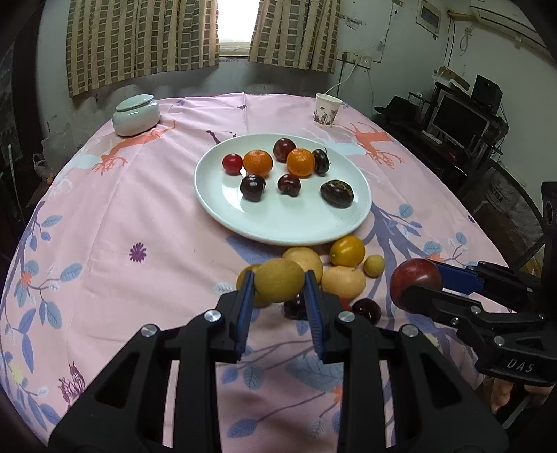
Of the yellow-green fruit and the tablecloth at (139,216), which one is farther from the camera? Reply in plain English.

The tablecloth is farther.

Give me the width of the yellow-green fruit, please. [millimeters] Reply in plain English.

28 mm, roughly.

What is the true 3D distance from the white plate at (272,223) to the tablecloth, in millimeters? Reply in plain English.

The distance is about 183 mm.

